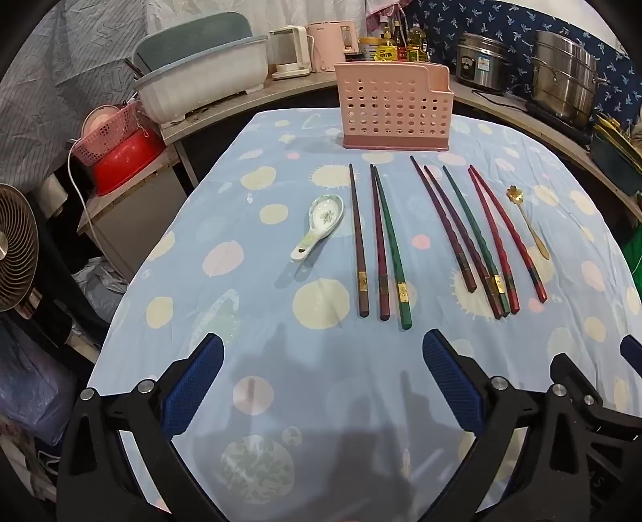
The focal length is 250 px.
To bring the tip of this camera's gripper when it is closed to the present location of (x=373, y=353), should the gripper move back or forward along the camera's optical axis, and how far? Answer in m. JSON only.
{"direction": "forward", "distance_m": 0.036}

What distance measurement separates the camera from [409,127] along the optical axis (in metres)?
0.34

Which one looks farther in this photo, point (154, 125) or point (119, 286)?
point (119, 286)

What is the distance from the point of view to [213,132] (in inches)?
21.51

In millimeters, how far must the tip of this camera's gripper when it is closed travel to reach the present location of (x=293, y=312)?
69

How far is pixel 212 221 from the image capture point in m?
0.28

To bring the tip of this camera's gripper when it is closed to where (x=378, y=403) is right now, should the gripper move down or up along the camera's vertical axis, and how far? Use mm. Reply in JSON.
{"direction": "down", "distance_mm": 61}

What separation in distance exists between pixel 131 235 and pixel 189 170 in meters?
0.26

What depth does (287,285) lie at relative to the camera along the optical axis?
0.21m

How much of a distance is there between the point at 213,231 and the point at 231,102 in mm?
515

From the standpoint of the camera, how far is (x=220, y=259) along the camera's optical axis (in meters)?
0.24

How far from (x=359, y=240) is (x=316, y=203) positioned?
0.243 feet

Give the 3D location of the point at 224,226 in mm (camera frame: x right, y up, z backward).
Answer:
(-115, 41, -276)

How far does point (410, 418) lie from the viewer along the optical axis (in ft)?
0.43

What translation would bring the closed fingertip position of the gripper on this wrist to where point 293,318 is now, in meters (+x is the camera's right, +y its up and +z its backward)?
(-0.022, -0.011, -0.062)

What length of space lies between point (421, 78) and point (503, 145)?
24.9 centimetres

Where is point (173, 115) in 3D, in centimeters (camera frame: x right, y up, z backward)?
(-40.9, 40.1, -50.7)

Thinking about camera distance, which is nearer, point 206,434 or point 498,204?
point 206,434

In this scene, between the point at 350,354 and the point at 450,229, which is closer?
the point at 350,354

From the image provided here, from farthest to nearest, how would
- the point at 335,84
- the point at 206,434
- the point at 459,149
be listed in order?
the point at 335,84
the point at 459,149
the point at 206,434

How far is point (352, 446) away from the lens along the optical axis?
0.409 feet

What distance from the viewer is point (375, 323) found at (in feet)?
0.60

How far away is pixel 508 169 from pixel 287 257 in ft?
1.27

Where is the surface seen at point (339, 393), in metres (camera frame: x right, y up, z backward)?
(0.012, -0.090, -0.150)

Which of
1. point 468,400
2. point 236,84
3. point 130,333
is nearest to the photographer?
point 468,400

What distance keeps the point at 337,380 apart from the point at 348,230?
152 mm

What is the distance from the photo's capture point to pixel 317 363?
166 millimetres
